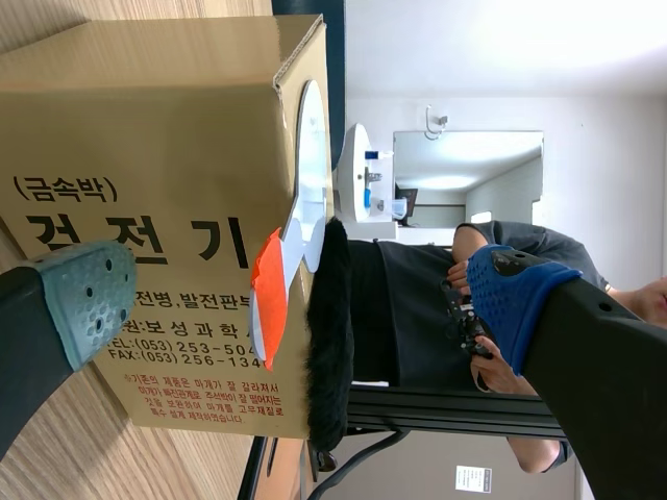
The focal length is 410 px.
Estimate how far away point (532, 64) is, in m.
2.113
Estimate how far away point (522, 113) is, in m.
2.482
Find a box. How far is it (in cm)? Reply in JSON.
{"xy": [149, 130], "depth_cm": 10.9}
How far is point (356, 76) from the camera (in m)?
2.353
